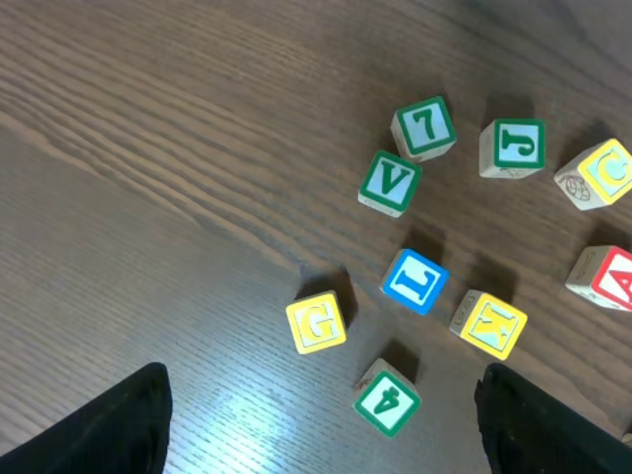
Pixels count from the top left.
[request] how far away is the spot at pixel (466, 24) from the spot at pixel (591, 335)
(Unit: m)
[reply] 0.223
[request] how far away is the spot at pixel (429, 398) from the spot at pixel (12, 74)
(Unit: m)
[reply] 0.373
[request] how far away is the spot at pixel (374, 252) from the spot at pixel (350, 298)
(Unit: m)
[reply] 0.034
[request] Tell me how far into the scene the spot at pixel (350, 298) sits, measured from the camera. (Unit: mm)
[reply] 284
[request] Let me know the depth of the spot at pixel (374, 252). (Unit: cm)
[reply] 28.5
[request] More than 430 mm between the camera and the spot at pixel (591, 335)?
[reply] No.
